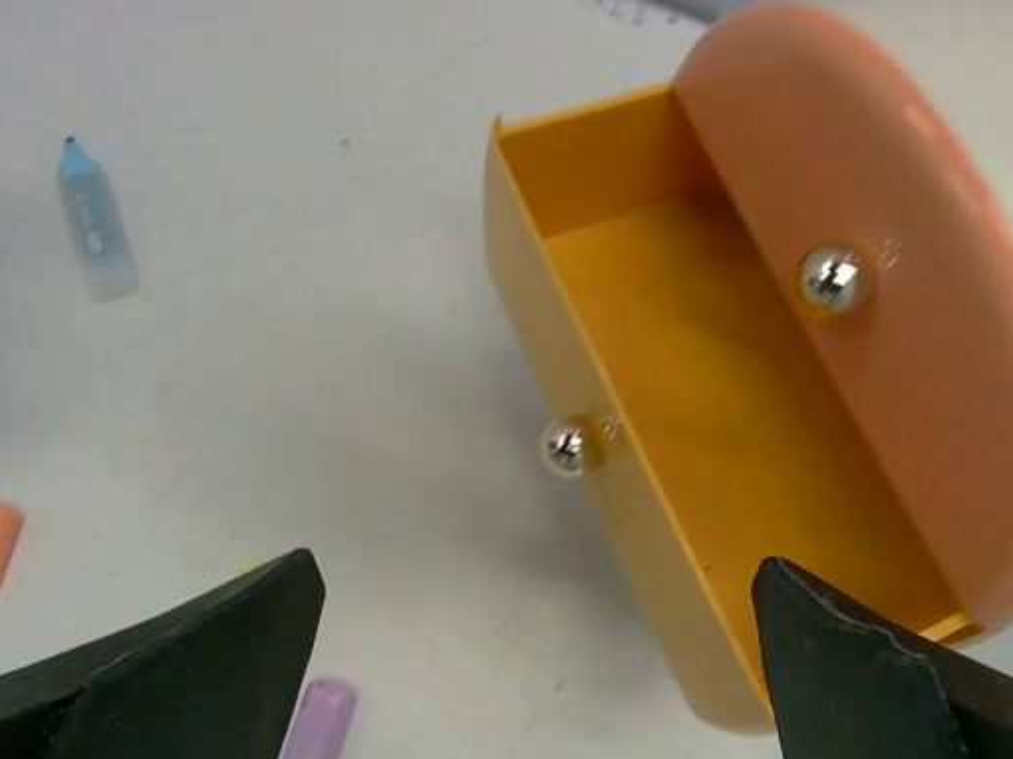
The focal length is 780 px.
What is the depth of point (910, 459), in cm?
23.0
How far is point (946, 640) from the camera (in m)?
0.240
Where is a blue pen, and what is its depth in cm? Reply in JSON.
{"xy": [94, 217], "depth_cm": 41.9}
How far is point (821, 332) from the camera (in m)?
0.247
